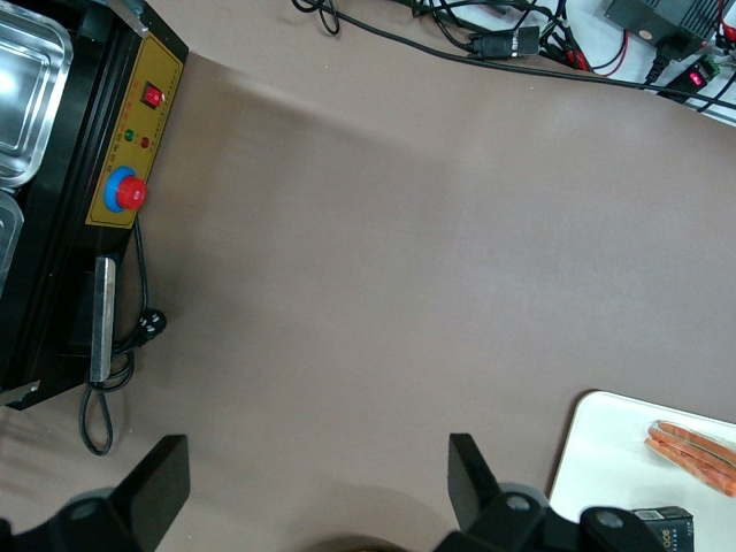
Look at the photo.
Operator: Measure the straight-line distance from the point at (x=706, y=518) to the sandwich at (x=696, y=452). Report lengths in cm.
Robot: 11.4cm
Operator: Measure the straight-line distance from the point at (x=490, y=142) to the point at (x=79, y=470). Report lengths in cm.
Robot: 68.5cm
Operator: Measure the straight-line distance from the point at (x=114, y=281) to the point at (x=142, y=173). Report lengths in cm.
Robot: 13.3cm
